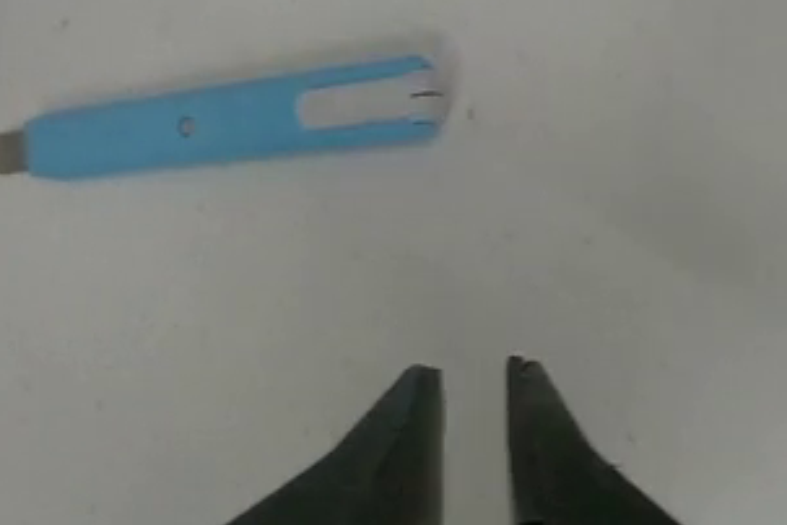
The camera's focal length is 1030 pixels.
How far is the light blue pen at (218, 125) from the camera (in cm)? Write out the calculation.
Real span ≈ 1.8 cm
Edge pixels: (213, 87), (223, 162)
Span in the image = √((223 - 213)² + (162 - 87)²) = 76 px
Distance = focal length × real span / span in the image = 1030 × 1.8 / 76 = 24.4 cm
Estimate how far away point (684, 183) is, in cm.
21.7
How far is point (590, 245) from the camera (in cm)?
22.6
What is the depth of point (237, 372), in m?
0.26
